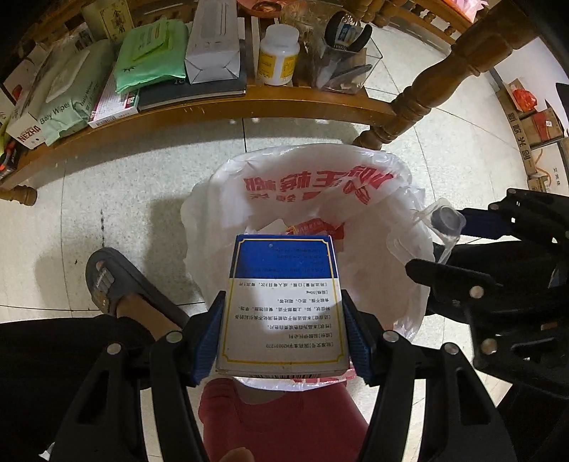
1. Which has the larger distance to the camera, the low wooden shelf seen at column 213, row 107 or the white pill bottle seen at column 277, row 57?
The low wooden shelf is farther.
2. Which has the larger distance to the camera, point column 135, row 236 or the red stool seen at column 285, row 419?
Point column 135, row 236 is farther.
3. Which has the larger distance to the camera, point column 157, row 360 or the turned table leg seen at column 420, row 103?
The turned table leg seen at column 420, row 103 is farther.
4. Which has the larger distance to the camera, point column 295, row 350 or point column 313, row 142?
Point column 313, row 142 is farther.
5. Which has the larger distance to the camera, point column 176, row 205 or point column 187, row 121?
Point column 176, row 205 is farther.
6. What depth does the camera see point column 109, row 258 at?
The depth is 31.5 centimeters.
